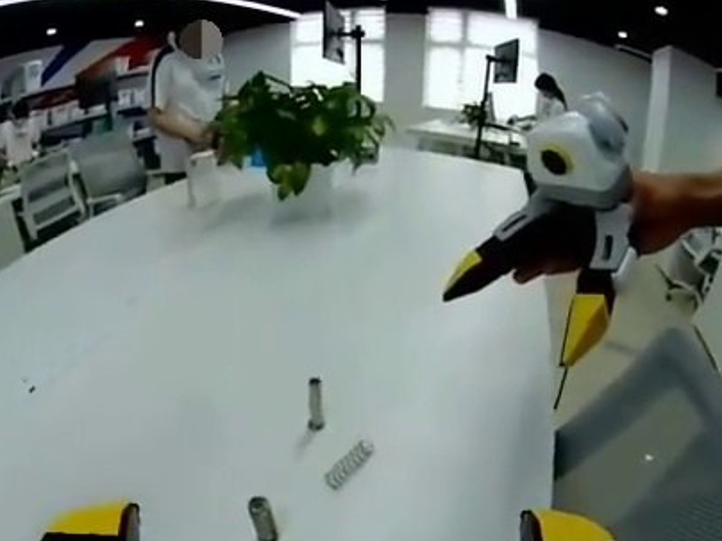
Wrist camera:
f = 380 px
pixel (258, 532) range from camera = 21 centimetres
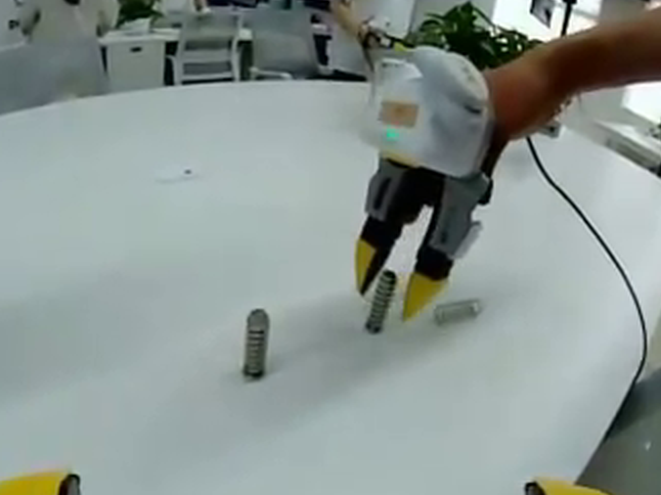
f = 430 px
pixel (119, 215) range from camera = 47 centimetres
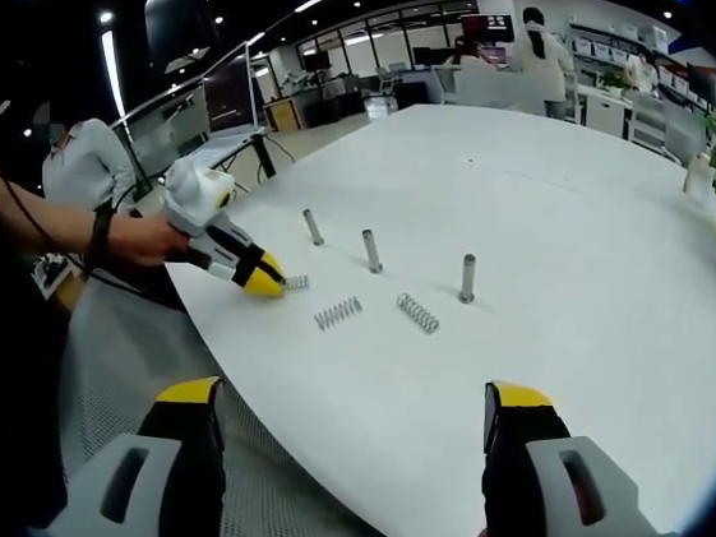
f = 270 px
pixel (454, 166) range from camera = 51 centimetres
